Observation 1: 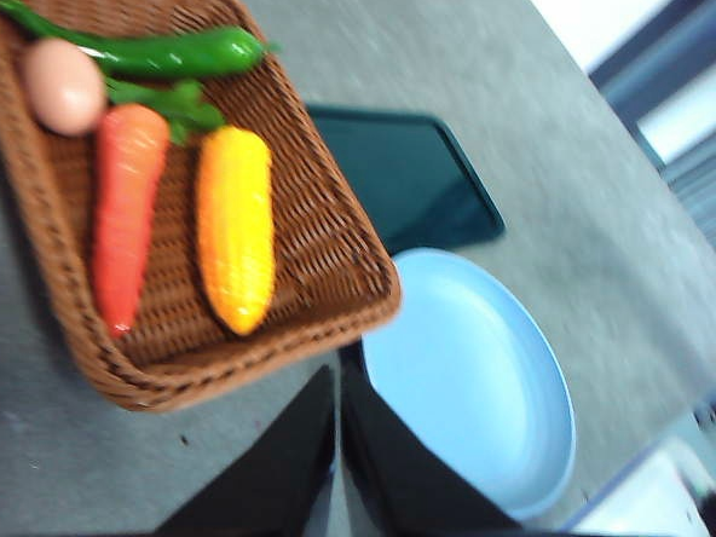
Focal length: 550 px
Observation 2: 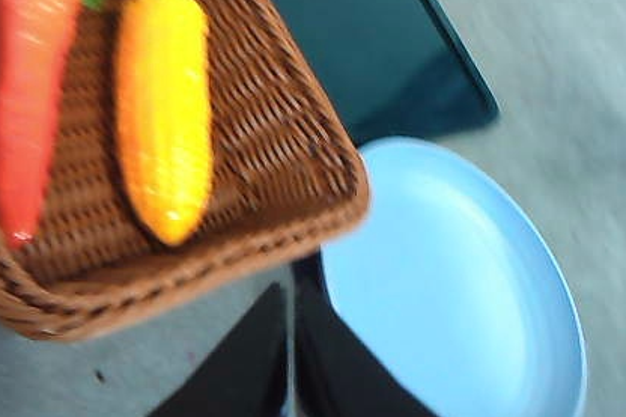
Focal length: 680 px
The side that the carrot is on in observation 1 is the left.
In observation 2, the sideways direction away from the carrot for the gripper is right.
